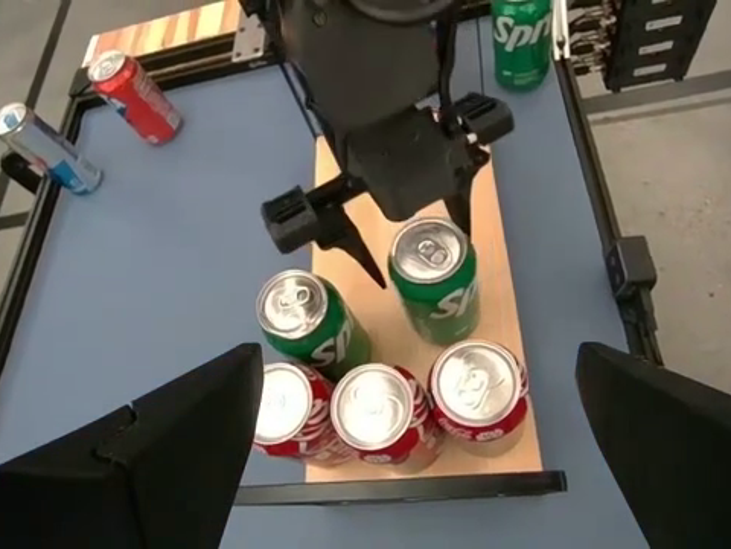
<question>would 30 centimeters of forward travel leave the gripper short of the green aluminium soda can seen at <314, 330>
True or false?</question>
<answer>False.</answer>
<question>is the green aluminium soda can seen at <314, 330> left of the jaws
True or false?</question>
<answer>True.</answer>
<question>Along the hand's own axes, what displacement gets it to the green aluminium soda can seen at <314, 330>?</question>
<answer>Left: 5.2 centimeters / down: 9.3 centimeters / forward: 21.1 centimeters.</answer>
